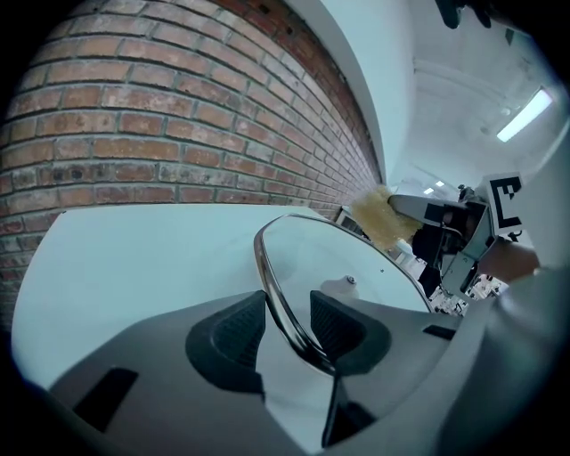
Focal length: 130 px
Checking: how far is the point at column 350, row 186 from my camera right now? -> Roughly 1.247 m.
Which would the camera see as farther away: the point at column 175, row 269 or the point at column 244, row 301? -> Looks like the point at column 175, row 269.
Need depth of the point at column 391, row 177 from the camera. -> Maybe 2.306 m.
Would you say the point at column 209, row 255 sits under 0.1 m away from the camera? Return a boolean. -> false
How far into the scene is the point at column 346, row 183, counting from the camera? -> Looks like 1.131 m.
